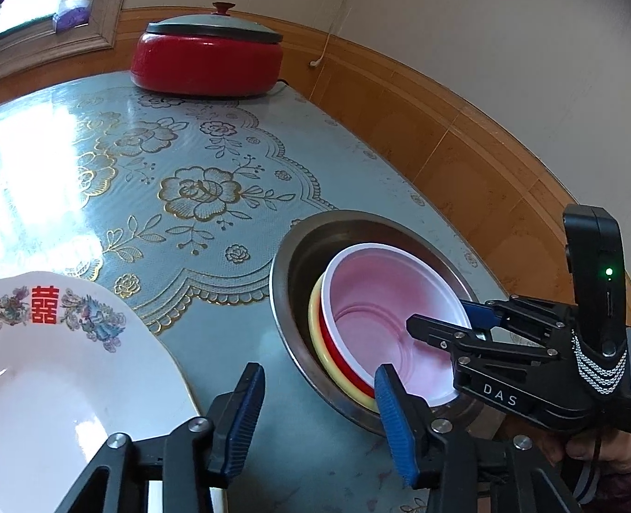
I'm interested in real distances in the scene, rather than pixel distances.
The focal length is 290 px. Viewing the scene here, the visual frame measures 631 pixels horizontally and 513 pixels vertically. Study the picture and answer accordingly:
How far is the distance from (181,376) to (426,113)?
4.126ft

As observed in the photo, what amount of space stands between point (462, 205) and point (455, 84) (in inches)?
19.99

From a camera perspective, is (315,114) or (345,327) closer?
(345,327)

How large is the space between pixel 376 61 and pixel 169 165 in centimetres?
129.8

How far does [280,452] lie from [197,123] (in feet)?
1.385

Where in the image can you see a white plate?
(42, 379)

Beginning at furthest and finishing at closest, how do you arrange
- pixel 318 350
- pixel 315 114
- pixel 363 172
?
1. pixel 315 114
2. pixel 363 172
3. pixel 318 350

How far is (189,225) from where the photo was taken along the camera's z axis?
0.234 m

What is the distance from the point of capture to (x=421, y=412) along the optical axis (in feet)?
0.250

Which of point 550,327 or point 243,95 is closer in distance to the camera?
point 550,327

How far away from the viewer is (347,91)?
4.347 ft

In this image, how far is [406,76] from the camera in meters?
1.048

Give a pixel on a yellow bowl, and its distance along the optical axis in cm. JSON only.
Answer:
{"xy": [316, 338], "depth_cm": 14.1}

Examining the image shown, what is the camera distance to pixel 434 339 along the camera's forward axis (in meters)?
0.175

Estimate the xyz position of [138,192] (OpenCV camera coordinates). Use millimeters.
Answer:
(-173, -69, 240)

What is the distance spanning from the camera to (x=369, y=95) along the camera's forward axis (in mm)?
1233

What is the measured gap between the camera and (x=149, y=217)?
0.225 meters

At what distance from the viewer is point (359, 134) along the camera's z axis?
134.5cm

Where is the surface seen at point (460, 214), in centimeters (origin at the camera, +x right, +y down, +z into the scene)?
(57.1, -18.0, 102.5)
